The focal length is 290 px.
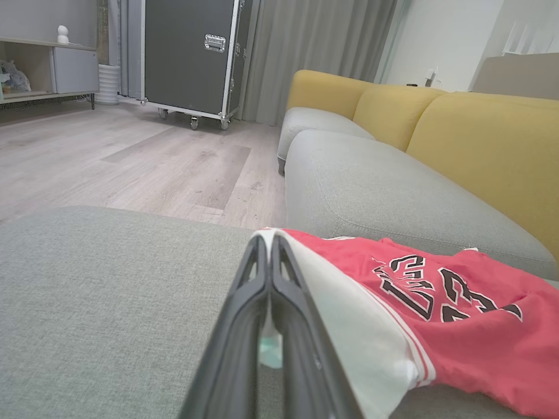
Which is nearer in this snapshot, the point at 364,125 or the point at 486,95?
the point at 486,95

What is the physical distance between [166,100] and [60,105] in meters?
0.952

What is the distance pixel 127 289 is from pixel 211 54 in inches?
95.01

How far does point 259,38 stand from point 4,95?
243.5cm

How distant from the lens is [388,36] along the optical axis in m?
3.186

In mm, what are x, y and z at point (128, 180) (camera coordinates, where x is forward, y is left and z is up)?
(1305, 709, 139)

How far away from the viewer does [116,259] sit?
10.61 inches

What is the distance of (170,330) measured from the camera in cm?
20.3

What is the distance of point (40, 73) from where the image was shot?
190.7 centimetres

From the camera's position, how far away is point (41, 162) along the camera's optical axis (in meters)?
1.276

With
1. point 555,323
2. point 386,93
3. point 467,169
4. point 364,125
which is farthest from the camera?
point 364,125

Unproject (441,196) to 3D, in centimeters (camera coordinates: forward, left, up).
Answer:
(75.3, -42.0, 3.4)

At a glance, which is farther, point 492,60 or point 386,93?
point 386,93

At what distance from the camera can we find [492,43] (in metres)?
1.555

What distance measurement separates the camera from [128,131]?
6.639ft

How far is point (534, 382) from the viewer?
213 millimetres

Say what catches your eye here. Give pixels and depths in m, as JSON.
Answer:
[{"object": "black flight case", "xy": [191, 57], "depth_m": 2.242}]

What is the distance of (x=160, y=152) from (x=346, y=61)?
2.524 metres
